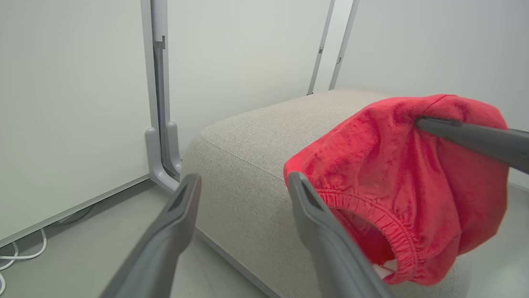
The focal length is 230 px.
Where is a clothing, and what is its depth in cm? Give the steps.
Pixel: (412, 191)
Opposite edges: (361, 110), (476, 246)
Size in pixels = √((476 - 361)² + (246 - 110)²) = 178 px
Physical size ≈ 14.2 cm
Distance = focal length · physical size / size in pixels = 230 · 14.2 / 178 = 18.3 cm
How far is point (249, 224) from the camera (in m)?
0.430
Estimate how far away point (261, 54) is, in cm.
99.3
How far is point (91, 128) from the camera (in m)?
0.583
